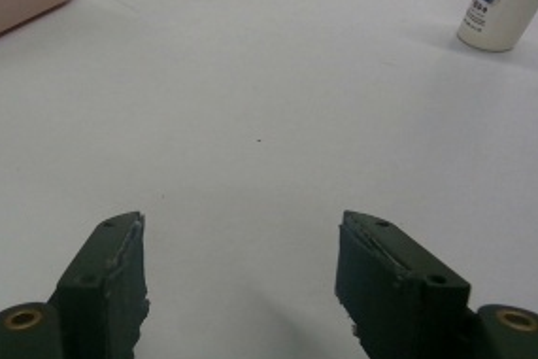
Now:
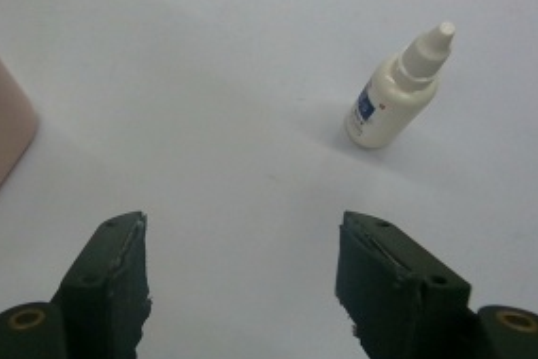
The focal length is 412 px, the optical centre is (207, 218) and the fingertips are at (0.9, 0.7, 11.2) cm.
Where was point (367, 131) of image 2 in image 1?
[488, 24]
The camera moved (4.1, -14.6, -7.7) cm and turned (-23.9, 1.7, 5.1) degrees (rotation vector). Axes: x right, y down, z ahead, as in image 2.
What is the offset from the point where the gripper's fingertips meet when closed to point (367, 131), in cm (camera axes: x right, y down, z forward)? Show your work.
Match in image 1: (488, 24)
Lens distortion: small
Corrected for the turn = (488, 24) rotated by (23.9, -1.7, -5.1) degrees = (542, -287)
Parallax in y = -287 - 131 = -418 px
Pixels from centre = -287 - 218 = -505 px
Depth = (focal length × move down - pixels from centre × move ahead) / parallax = (412 × (-14.6) - (-505) × (-7.7)) / (-418) = (-6015.2 - 3888.5) / (-418) = -9903.7 / (-418) = 23.7 cm
Right of the camera = (x - centre x) × depth / focal length = (367 - 207) × 23.7 / 412 = 9.2 cm
Down from the camera = (y - centre y) × depth / focal length = (131 - 218) × 23.7 / 412 = -5.0 cm
Offset = (right, down, depth) - fingertips = (9.2, -5.0, 23.7) - (0.9, 0.7, 11.2) = (8.3, -5.7, 12.5) cm
If I closed now, would that point be between the fingertips? no
